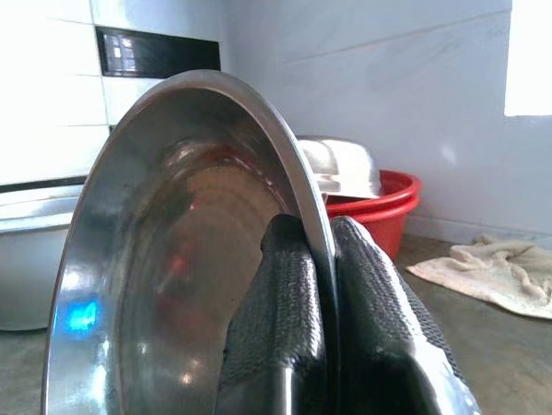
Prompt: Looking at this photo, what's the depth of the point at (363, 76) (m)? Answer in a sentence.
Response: I'd estimate 0.659 meters.

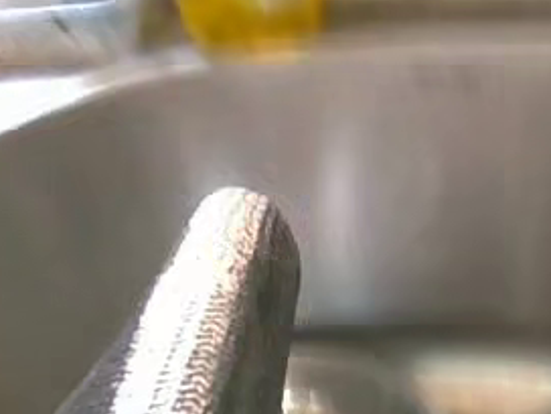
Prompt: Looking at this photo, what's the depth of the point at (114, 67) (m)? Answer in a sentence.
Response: I'd estimate 0.408 meters.

